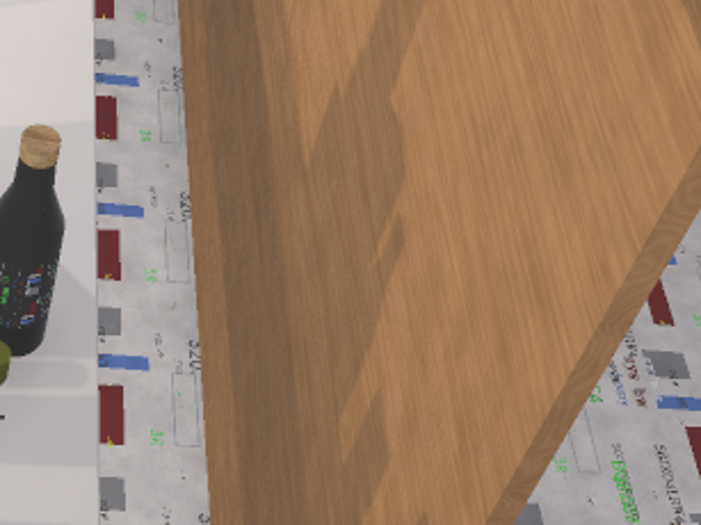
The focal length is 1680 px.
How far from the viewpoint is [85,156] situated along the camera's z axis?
155.9 cm

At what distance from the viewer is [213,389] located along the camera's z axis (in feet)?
7.093

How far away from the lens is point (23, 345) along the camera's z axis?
137.9 centimetres

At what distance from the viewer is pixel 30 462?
132.4 cm
